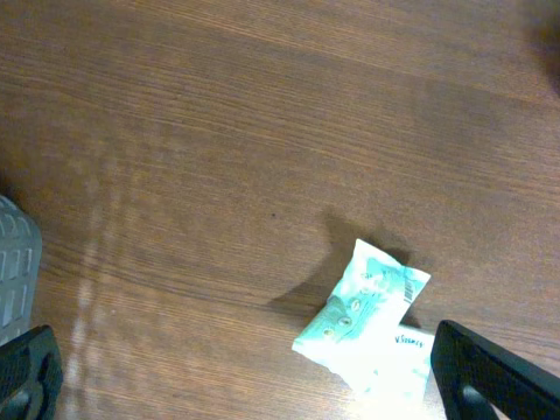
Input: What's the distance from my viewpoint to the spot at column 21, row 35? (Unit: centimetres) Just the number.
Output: 35.6
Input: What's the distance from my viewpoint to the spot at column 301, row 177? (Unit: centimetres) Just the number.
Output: 38.7
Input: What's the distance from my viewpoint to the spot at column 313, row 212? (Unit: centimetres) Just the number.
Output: 38.6
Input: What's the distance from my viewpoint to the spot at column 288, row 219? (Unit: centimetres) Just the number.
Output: 38.2
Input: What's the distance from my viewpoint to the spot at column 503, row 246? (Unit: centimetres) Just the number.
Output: 41.2
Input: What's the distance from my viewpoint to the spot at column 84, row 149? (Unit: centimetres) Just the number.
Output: 35.8
